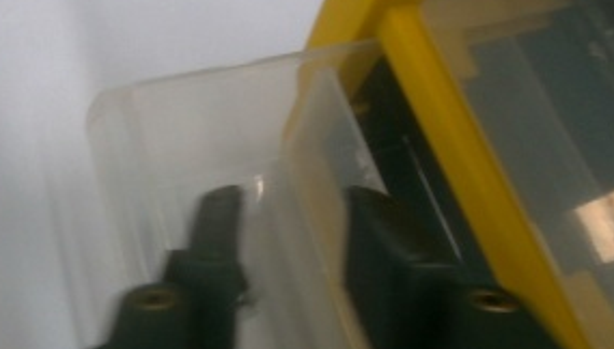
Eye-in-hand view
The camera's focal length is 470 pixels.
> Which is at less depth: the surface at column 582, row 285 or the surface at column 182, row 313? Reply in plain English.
The closer one is the surface at column 182, row 313.
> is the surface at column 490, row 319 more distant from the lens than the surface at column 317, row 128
no
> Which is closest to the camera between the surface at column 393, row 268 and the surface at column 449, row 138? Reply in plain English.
It looks like the surface at column 393, row 268 is nearer.
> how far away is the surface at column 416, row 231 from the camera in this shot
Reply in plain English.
Roughly 9.2 cm.
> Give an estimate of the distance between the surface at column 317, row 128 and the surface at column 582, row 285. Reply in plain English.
About 9.5 cm.
